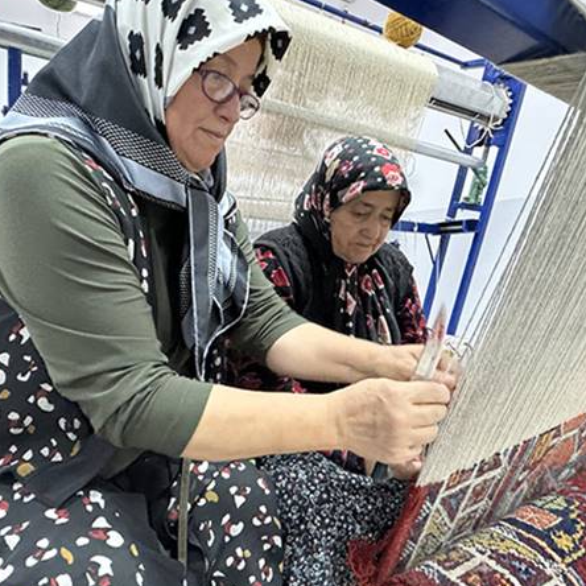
Seen from the camera, of the eyeglasses and the woven cloth on loom located at (x=514, y=478) the further one is the woven cloth on loom.
